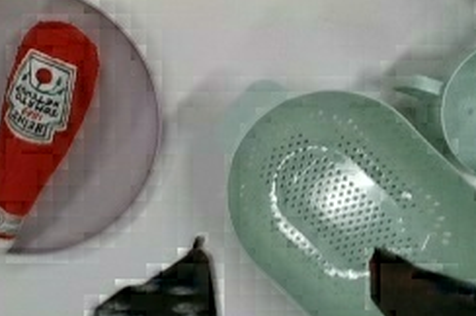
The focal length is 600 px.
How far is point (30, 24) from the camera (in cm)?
55.7
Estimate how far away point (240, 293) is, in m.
0.575
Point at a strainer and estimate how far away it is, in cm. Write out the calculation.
Location: (356, 207)
Edge pixels: (287, 290), (430, 146)
Apparent span = sqrt((430 - 287)**2 + (290 - 146)**2) = 203 px
Physical span ~ 17.8 cm
Depth = focal length * physical span / apparent span = 600 * 17.8 / 203 = 52.6 cm
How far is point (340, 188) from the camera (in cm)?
55.2
